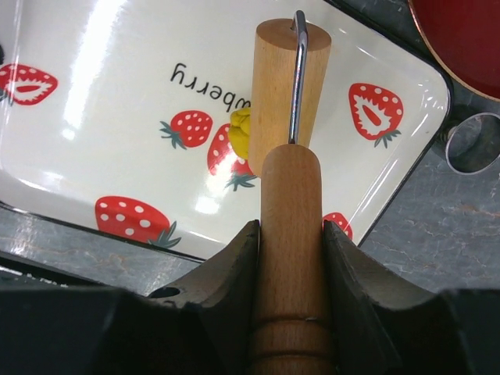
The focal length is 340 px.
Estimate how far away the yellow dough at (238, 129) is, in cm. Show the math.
Physical size: about 3.9 cm
Opposite edges: (237, 155), (240, 109)
Size in the image = sqrt((240 - 237)^2 + (155 - 109)^2) = 46 px
Depth = focal length * physical size / size in the image = 340 * 3.9 / 46 = 28.8 cm
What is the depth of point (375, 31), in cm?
27.4
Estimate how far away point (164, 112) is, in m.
0.278
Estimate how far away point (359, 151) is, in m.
0.326
